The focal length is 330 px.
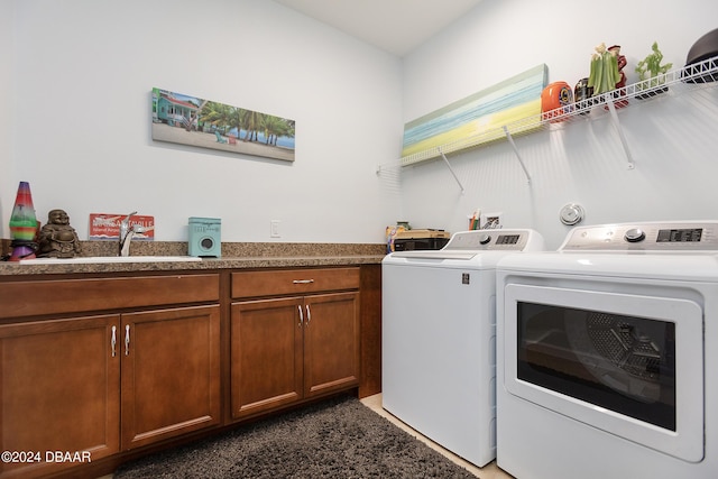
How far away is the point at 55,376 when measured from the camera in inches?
50.1

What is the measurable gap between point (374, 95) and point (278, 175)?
1.17 metres

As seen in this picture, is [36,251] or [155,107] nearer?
[36,251]

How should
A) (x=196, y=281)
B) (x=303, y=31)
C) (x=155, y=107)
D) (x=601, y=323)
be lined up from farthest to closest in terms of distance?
1. (x=303, y=31)
2. (x=155, y=107)
3. (x=196, y=281)
4. (x=601, y=323)

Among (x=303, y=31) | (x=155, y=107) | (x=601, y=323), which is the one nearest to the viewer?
(x=601, y=323)

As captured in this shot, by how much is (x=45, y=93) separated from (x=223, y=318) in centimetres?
144

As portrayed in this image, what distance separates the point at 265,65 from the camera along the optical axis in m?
2.31

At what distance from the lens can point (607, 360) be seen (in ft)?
3.74

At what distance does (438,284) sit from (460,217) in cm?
96

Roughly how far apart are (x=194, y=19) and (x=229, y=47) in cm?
23

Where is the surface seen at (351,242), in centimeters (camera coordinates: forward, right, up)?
(270, -6, -3)

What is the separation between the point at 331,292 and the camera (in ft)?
6.50

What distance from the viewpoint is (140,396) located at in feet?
4.69

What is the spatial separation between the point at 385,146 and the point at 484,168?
957 mm

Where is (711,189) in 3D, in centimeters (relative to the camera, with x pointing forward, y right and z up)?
(138, 147, 21)

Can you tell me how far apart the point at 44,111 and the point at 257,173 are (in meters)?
1.09

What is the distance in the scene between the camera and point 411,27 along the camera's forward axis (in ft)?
8.53

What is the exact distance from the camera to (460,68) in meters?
2.47

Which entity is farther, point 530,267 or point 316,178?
point 316,178

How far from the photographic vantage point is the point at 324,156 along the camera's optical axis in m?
2.58

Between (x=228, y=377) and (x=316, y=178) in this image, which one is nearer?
(x=228, y=377)

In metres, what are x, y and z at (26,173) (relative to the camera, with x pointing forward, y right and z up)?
(1.62, -1.63, 0.32)

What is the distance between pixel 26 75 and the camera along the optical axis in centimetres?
163
